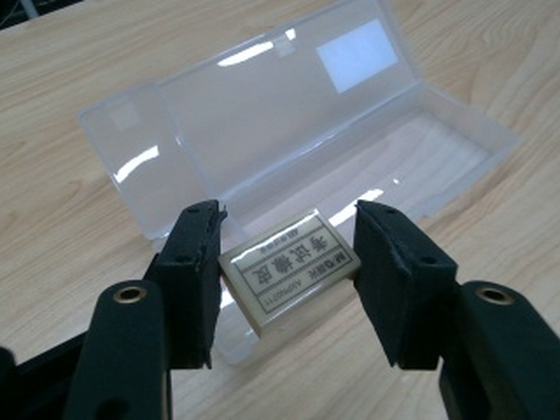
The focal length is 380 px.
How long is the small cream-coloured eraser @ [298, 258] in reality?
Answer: 3.0 centimeters
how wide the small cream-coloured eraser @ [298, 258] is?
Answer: 1.9 centimeters
